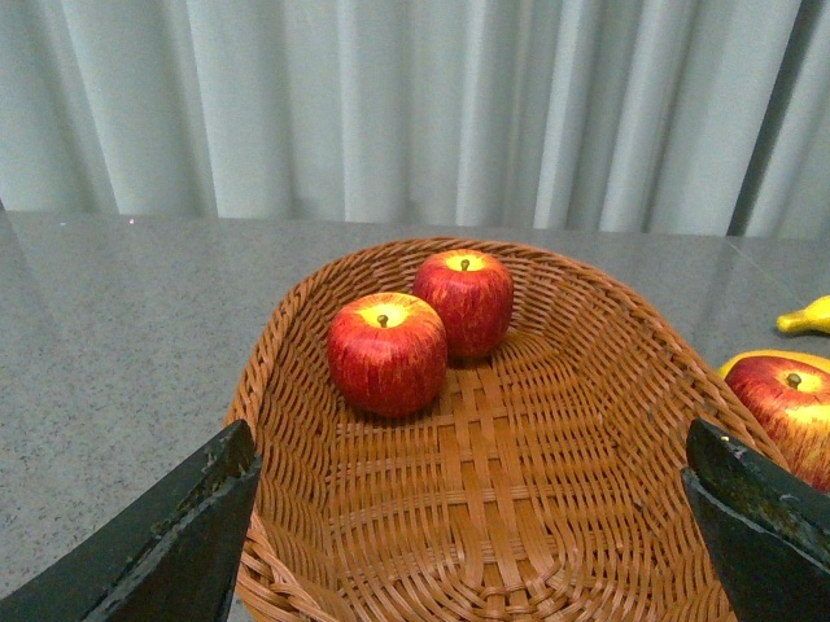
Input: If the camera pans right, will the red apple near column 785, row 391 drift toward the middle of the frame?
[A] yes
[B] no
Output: [A] yes
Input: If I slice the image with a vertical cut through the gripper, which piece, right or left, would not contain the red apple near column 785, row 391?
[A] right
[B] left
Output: [B] left
